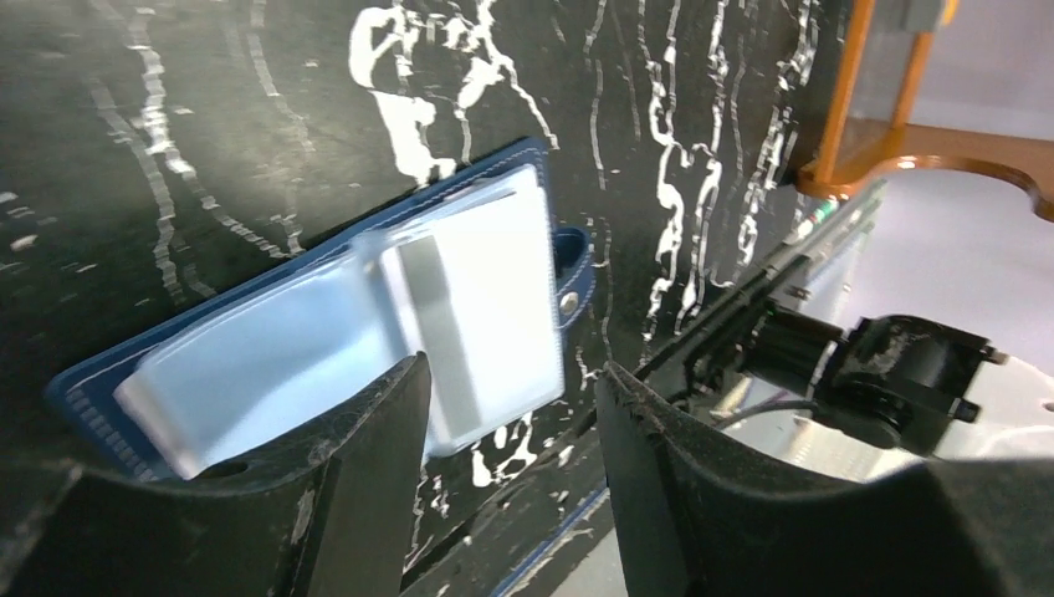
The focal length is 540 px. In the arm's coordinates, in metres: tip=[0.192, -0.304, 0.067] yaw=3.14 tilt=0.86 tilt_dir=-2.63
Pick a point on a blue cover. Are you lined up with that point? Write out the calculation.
Blue cover: pixel (82, 386)
Where the gripper would land if it went straight down: (421, 317)
Gap right in the picture ~ -0.086 m
Gap up in the picture ~ 0.012 m (measured parallel to the ground, though from here the point appears below the landing spot)
Picture right, in the arm's axes = (cos(yaw), sin(yaw)) = (cos(3.14), sin(3.14)) = (-1.000, 0.002)
Picture up, in the arm's axes = (-sin(yaw), cos(yaw)) = (-0.002, -1.000)
Move = gap right * picture right + gap up * picture up = -0.086 * (-1.000, 0.002) + 0.012 * (-0.002, -1.000) = (0.086, -0.012) m
Target = tip + move = (0.192, -0.304) + (0.086, -0.012) = (0.278, -0.316) m
Length of the move = sqrt(0.086**2 + (-0.012)**2) = 0.087 m
Lined up (within 0.02 m)? 0.087 >= 0.02, so no
